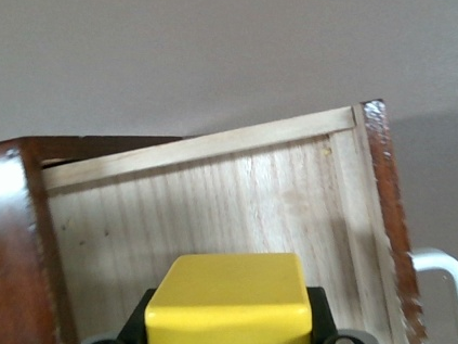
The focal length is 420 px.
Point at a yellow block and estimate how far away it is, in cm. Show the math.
Pixel: (227, 316)
Opposite edges: (147, 333), (310, 333)
Apparent size = 310 − 147 = 163 px
Actual size ≈ 5.0 cm
Distance from the camera = focal length × actual size / apparent size = 420 × 5.0 / 163 = 12.9 cm
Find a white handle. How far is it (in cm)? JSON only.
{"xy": [427, 258], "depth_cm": 20.8}
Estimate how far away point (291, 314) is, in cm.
12.8
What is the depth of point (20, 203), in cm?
16.6
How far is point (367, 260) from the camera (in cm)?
21.7
